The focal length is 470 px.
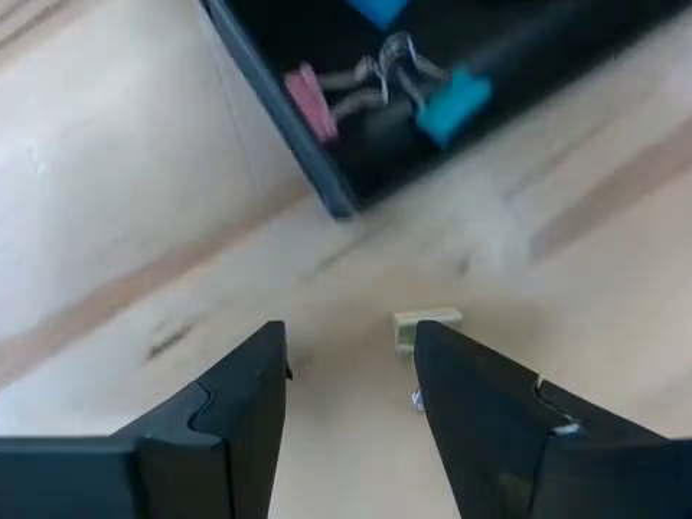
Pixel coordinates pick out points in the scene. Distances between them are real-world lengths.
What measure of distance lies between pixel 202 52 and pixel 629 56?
0.331 ft

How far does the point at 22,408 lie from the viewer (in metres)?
0.107

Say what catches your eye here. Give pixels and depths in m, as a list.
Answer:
- black organizer tray (488, 118): 0.110 m
- tiny pale block (405, 320): 0.114 m

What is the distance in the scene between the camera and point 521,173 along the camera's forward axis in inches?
4.51

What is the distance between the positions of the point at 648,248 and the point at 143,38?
131 mm

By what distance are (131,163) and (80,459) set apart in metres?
0.087

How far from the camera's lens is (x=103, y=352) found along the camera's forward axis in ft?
0.353

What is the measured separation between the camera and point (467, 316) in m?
0.116

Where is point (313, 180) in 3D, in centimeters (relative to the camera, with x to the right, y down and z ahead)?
(-0.8, -1.8, 10.6)

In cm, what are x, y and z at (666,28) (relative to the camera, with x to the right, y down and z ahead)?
(7.6, -5.5, 11.6)

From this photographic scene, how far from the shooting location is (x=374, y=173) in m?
0.109

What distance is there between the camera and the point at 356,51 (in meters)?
0.107

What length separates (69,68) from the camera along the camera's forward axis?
10.3 centimetres

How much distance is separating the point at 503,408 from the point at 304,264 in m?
0.057

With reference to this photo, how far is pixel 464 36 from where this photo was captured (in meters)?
0.108
